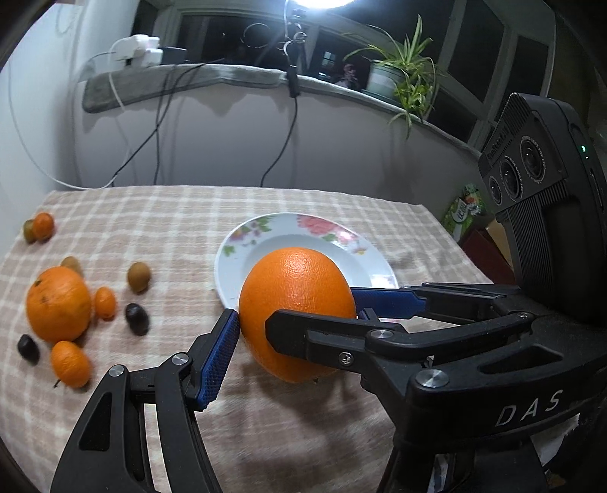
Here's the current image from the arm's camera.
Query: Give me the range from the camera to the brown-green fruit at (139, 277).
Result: Around 0.176 m.
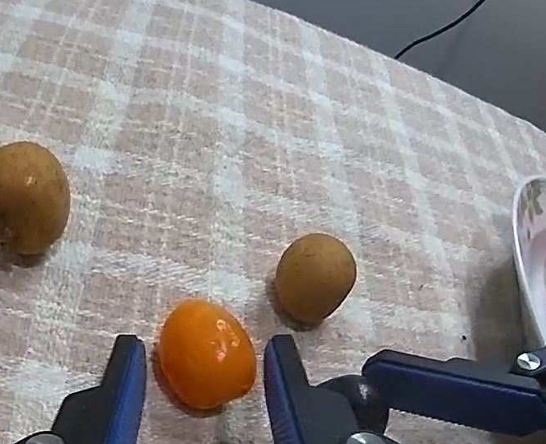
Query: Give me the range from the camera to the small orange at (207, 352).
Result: Around 0.120 m.
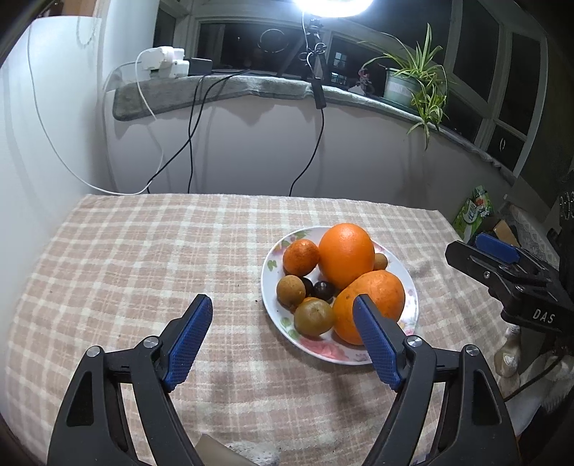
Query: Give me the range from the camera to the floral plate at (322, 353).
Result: Around 0.160 m.
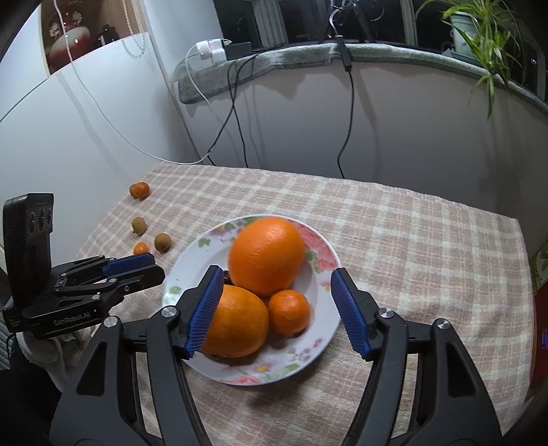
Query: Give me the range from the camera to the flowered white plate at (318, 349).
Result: Around 0.129 m.
